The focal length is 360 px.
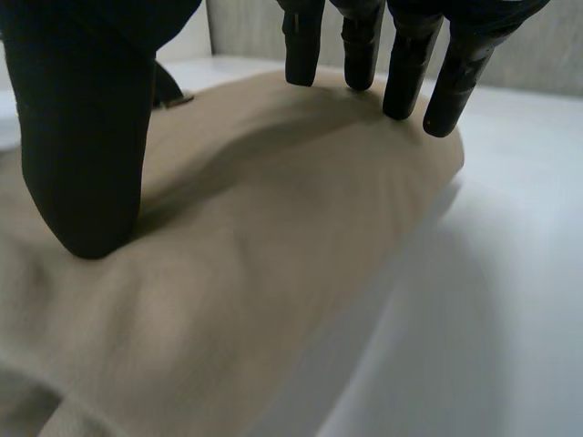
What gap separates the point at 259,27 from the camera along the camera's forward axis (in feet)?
2.41

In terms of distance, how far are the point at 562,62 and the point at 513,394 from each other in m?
0.49

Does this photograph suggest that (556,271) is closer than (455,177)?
Yes

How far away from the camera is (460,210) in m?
0.21

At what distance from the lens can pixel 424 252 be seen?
0.18 meters

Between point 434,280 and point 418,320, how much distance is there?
26 mm

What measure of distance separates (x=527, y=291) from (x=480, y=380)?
57 mm

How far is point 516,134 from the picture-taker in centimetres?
33.2

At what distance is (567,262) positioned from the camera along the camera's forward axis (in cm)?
17.0

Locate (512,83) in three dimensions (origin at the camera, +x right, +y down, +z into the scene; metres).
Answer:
(0.308, -0.182, 0.488)

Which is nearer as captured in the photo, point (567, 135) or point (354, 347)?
point (354, 347)

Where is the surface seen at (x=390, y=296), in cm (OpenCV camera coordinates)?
(4.4, 3.5, 15.3)

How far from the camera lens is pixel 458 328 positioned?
138 millimetres

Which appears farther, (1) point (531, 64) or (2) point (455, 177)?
(1) point (531, 64)

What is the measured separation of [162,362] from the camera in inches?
2.99

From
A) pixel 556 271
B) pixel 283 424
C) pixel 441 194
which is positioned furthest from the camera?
pixel 441 194

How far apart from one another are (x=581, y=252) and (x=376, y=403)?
0.14 meters

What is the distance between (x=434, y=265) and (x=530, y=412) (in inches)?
2.78

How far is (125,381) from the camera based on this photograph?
2.87 inches

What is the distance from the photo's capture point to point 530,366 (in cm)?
12.3

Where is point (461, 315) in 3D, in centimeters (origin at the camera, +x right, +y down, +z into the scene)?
(7.0, 4.0, 14.3)

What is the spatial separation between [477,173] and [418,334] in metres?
0.17

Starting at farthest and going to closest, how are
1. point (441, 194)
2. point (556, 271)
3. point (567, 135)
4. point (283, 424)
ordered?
point (567, 135)
point (441, 194)
point (556, 271)
point (283, 424)
